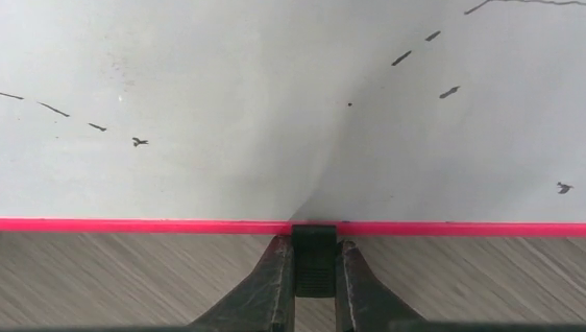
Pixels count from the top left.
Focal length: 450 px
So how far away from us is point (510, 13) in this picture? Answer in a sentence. It's about 9.0 cm away.
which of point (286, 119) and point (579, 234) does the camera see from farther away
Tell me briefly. Point (579, 234), I'd say.
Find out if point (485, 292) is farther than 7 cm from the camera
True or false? True.
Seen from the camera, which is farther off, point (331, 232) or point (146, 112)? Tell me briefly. Farther: point (331, 232)
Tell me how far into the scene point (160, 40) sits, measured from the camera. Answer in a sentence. The depth is 10.3 cm.
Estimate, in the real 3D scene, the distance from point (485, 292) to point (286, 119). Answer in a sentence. It's about 10.4 cm.
